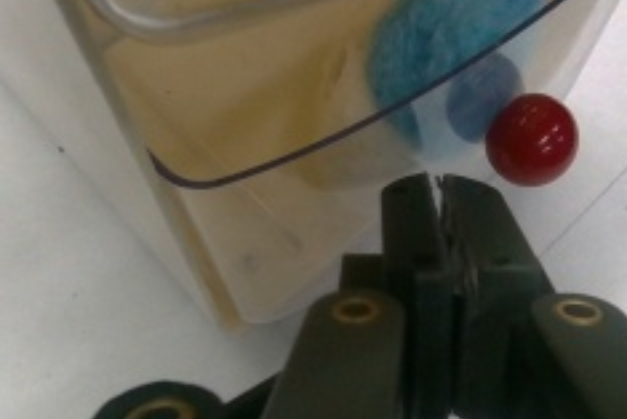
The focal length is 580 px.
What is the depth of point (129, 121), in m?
0.060
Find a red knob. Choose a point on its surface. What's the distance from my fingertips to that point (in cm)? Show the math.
Where the fingertips would meet: pixel (420, 255), depth ≈ 10.8 cm
Red knob: pixel (532, 137), depth ≈ 10.6 cm
Ahead = object depth − fingertip depth = 10.6 − 10.8 = -0.2 cm
Right of the fingertips ≈ 2.0 cm
Down from the fingertips ≈ -2.2 cm
Straight-line distance = √(ahead² + right² + down²) = √((-0.2)² + 2.0² + (-2.2)²) = 3.0 cm
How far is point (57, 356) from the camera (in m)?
0.140
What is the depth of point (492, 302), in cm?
8.6
